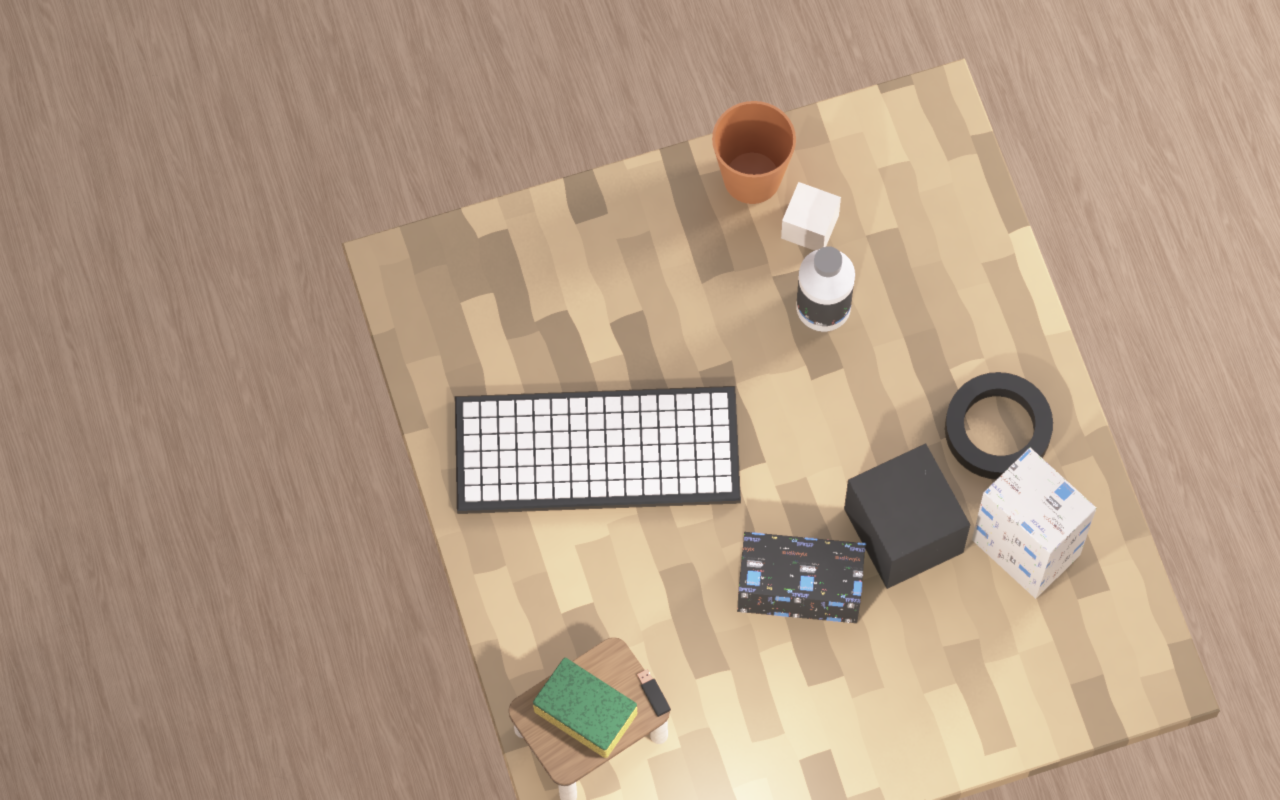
* **camera range to the surface at (772, 541):** 3.6 metres.
* **lens-to-box @ (1033, 523) distance:** 3.6 metres.
* **depth at the cup @ (753, 149):** 3.9 metres.
* **depth reading for the surface at (786, 542):** 3.6 metres.
* **the surface at (397, 462) vs the surface at (469, 424) closest:** The surface at (469, 424).
* **nearer the camera, the surface at (1127, 418) or the surface at (857, 502):** The surface at (857, 502).
